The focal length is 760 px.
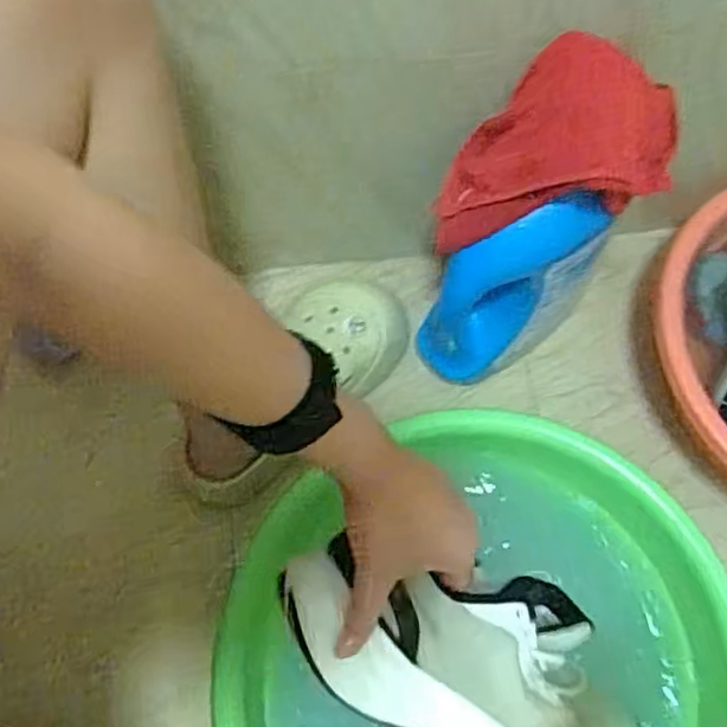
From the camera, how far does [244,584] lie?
1.900ft

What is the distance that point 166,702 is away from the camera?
25.09 inches

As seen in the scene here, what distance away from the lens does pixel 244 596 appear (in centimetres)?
57.7

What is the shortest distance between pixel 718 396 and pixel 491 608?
280 millimetres

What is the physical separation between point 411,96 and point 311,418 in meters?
0.308

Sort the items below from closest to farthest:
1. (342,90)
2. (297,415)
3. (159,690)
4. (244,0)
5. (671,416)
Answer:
(297,415) → (244,0) → (342,90) → (159,690) → (671,416)

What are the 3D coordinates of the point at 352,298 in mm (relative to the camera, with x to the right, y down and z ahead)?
(-10, -60, 703)

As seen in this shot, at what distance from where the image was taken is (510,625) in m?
0.478

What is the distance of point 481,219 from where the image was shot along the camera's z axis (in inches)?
21.84

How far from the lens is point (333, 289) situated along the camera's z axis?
720 millimetres

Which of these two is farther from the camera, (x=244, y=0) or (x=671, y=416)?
(x=671, y=416)

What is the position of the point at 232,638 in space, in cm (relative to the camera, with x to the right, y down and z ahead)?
(-9.6, 20.2, 57.0)

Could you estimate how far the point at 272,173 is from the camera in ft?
2.098

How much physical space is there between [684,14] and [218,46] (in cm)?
33.3

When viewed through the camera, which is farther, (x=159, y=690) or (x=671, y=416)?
(x=671, y=416)

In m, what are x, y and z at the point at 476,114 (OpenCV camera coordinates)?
(0.089, -0.197, 0.592)

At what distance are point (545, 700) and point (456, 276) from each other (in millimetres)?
306

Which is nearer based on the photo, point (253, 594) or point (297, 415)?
point (297, 415)

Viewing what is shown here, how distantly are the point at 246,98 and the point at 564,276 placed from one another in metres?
0.285

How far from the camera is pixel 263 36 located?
50.8 cm

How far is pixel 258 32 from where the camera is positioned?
1.655 ft

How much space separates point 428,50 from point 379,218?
20.5 cm

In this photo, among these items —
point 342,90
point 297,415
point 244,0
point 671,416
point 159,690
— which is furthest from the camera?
point 671,416
